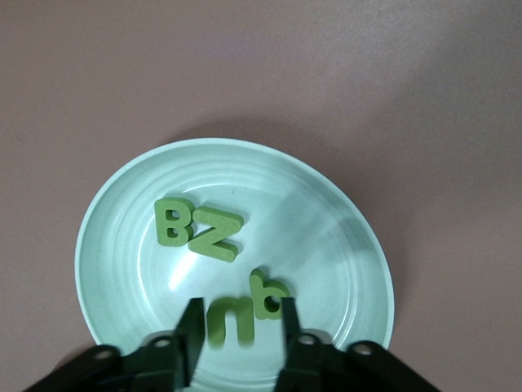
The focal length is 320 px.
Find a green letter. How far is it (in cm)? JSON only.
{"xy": [267, 293], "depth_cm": 20.0}
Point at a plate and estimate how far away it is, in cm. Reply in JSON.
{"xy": [303, 241], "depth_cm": 19.4}
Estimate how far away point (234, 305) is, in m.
0.211
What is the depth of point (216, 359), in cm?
22.8
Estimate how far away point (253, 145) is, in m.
0.164
